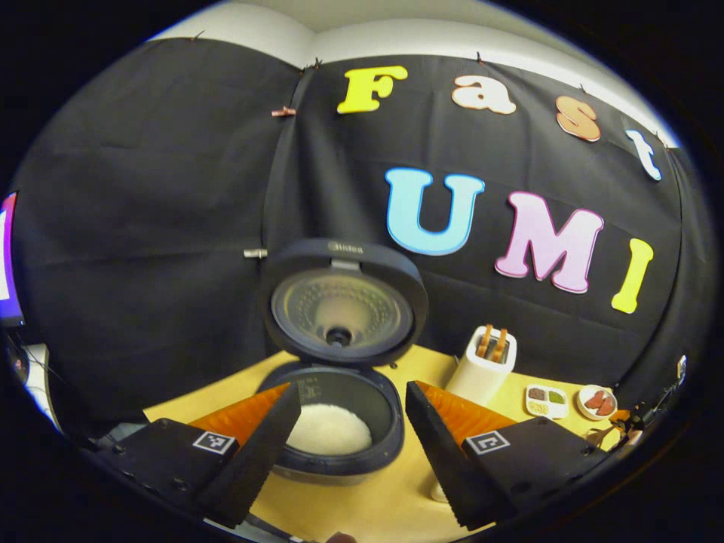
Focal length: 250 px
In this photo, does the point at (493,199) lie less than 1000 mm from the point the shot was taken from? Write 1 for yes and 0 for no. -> 1
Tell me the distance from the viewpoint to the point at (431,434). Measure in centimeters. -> Roughly 8.3 cm.
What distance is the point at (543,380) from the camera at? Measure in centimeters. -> Roughly 53.4 cm.
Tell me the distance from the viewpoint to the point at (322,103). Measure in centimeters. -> Roughly 81.4 cm.
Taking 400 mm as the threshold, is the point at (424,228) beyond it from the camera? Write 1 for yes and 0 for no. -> 1
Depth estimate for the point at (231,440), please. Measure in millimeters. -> Roughly 61 mm.
